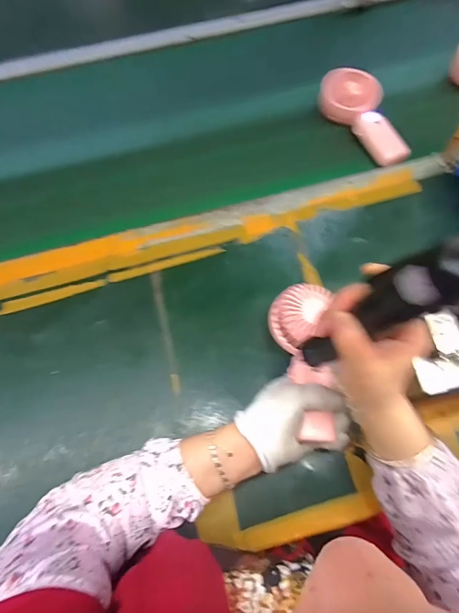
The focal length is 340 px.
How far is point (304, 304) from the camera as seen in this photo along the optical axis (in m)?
0.404

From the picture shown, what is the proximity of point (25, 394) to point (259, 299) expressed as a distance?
32.7 centimetres

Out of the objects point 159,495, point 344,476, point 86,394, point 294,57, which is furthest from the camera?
point 294,57

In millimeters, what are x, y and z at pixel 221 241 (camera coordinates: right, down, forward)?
(-12, -97, 514)

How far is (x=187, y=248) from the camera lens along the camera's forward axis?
514mm

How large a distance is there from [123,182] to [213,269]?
0.329 metres

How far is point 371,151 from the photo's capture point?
0.550 metres

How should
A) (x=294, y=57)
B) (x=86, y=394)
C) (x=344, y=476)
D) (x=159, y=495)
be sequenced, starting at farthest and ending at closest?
(x=294, y=57) > (x=86, y=394) > (x=344, y=476) > (x=159, y=495)

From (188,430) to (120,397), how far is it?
10.1cm

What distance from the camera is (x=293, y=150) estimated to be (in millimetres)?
647

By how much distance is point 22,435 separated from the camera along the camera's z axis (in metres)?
0.422

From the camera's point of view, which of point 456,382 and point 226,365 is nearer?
point 456,382

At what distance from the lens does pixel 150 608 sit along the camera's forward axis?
186mm

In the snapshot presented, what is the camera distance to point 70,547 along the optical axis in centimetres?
25.4

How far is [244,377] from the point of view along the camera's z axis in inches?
17.29

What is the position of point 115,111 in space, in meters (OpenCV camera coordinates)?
(-0.221, -0.376, 0.665)

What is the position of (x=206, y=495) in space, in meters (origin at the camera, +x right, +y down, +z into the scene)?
(-0.023, 0.188, 0.342)

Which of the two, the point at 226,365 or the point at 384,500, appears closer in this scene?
the point at 384,500

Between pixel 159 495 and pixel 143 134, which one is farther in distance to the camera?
pixel 143 134

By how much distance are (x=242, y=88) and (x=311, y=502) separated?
685 millimetres

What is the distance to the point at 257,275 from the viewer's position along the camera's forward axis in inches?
19.07

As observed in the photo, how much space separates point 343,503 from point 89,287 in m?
0.421

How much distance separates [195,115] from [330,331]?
57.4 centimetres
